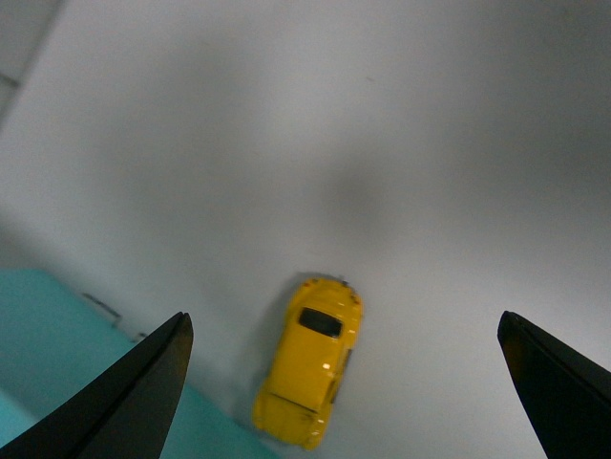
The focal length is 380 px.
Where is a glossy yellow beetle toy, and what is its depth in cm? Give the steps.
Location: (311, 373)
Edges: (281, 440), (336, 280)
Span in pixels = sqrt((336 - 281)**2 + (440 - 280)**2) = 169 px
Actual span ~ 9.6 cm
Depth = focal length * actual span / span in pixels = 380 * 9.6 / 169 = 21.6 cm
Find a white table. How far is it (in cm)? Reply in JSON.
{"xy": [402, 144], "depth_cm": 24.1}
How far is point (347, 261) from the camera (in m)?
0.249
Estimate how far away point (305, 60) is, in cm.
25.5
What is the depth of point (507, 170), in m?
0.226
